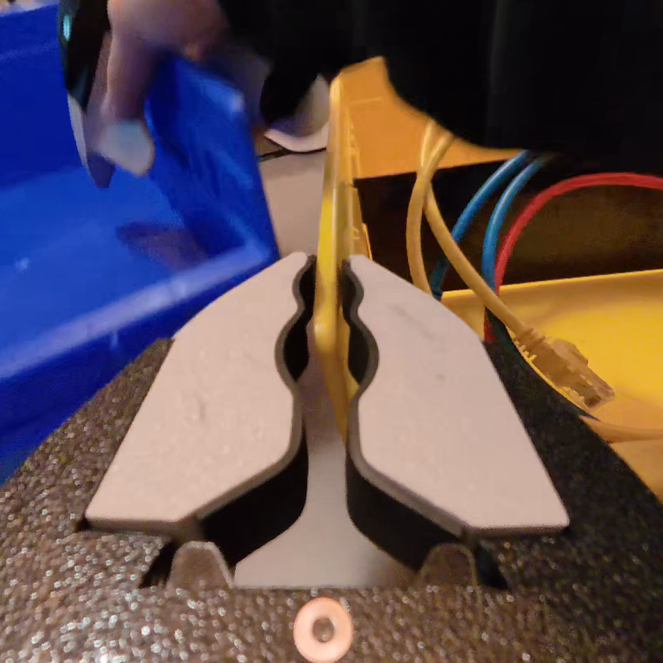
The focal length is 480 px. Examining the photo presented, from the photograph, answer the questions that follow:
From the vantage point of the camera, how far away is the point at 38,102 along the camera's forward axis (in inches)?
13.33

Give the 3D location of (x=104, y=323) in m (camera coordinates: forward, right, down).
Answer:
(0.157, -0.075, -0.003)

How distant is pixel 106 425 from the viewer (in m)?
0.077

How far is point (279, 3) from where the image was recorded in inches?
5.16

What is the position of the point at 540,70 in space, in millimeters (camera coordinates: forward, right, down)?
(90, 40, -51)

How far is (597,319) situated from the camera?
222 mm

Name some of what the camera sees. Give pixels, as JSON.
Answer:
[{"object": "yellow ethernet cord", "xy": [456, 254]}, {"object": "red cord", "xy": [623, 180]}, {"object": "blue cord", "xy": [496, 215]}]

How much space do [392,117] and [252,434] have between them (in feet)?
0.728

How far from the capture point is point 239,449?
0.242 ft

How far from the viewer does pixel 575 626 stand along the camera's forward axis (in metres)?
0.055

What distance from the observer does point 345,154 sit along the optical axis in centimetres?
21.8

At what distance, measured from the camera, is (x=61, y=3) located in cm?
20.5

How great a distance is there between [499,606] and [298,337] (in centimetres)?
6.1
